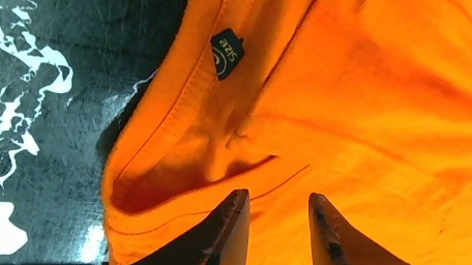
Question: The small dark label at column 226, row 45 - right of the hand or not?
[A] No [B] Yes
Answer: A

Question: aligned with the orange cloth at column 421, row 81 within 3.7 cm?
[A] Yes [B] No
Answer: B

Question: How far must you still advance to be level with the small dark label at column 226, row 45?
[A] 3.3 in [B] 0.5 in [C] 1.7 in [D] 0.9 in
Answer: C

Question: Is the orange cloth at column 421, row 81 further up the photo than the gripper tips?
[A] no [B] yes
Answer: B

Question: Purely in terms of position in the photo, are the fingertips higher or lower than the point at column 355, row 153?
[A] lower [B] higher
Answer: A

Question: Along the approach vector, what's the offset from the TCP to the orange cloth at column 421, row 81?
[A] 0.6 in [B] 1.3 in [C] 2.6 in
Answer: C

